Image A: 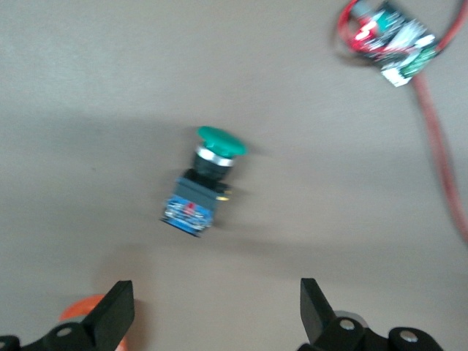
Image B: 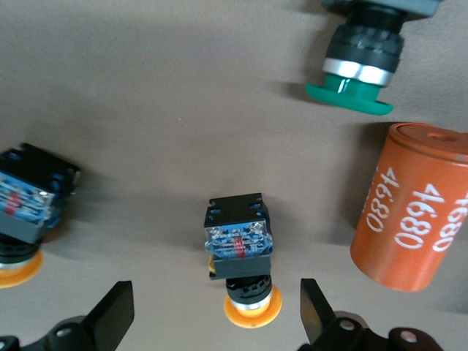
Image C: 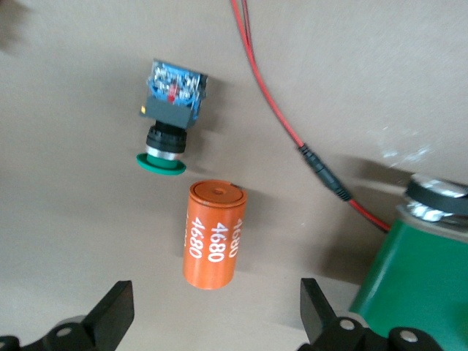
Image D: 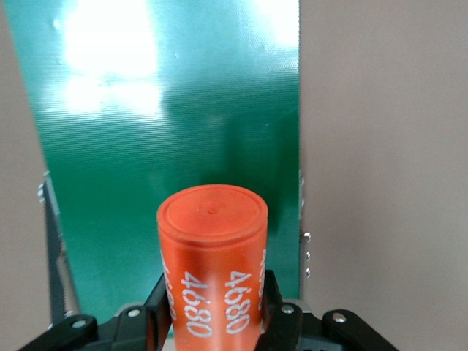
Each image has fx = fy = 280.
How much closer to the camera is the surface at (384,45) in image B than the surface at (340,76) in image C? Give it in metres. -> 0.097 m.
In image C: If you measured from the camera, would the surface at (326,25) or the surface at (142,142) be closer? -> The surface at (326,25).
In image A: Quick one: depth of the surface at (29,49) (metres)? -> About 0.218 m.
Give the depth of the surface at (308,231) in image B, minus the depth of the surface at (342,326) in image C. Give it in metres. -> 0.081 m.
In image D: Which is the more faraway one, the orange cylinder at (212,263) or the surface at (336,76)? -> The surface at (336,76).
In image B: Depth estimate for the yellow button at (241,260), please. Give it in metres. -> About 0.154 m.
